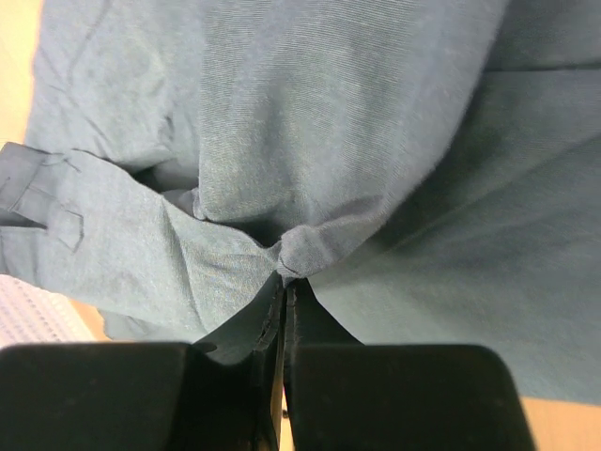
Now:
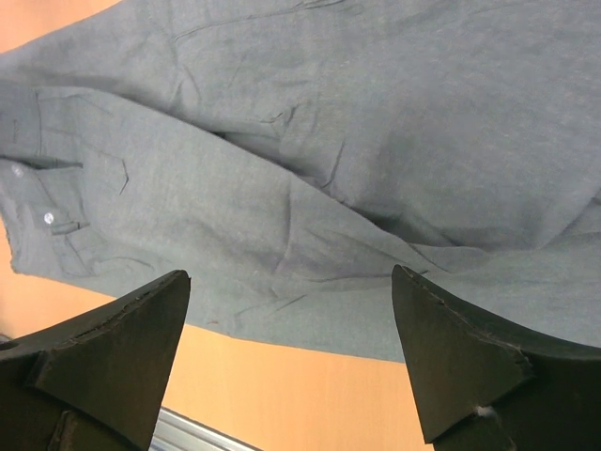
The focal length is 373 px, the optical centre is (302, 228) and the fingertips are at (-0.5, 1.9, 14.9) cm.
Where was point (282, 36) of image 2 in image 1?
[116, 40]
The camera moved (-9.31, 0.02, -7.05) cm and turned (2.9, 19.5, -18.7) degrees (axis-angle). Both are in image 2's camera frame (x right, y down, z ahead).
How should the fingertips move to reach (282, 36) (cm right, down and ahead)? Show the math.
In image 1: (116, 40)
Lens distortion: small
With the camera's turn undone = (116, 40) rotated by (-2.9, -19.5, 18.7) degrees = (22, -60)
Shift in x = 22 - 282 = -260 px
Pixels from centre = 22 - 302 = -280 px
Depth = (focal length * move right - pixels from centre * move ahead) / shift = (373 * (-9.31) - (-280) * (-7.05)) / (-260) = (-3472.63 - 1974) / (-260) = -5446.63 / (-260) = 20.9 cm
Right of the camera = (x - centre x) * depth / focal length = (282 - 302) * 20.9 / 373 = -1.1 cm
Down from the camera = (y - centre y) * depth / focal length = (36 - 228) * 20.9 / 373 = -10.8 cm
Offset = (right, down, depth) - fingertips = (-1.1, -10.8, 20.9) - (-0.5, 1.9, 14.9) = (-0.6, -12.7, 6.0) cm
Between the fingers? no
